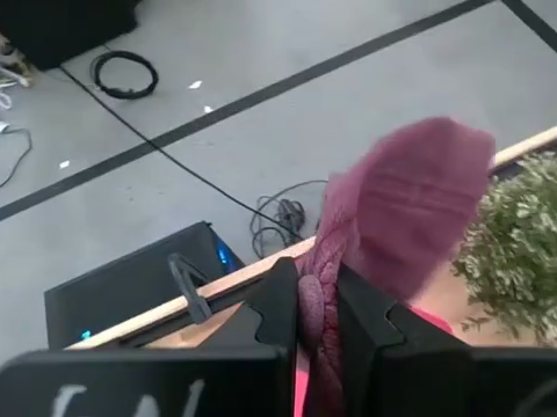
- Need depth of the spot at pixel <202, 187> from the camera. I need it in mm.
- 1583 mm
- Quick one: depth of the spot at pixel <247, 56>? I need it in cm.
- 183.1 cm
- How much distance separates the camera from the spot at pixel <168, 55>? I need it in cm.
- 192.5 cm
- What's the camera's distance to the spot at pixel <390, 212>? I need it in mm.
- 153 mm
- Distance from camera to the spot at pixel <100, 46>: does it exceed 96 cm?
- yes
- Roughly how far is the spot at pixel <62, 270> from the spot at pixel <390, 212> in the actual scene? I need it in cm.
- 169.1 cm
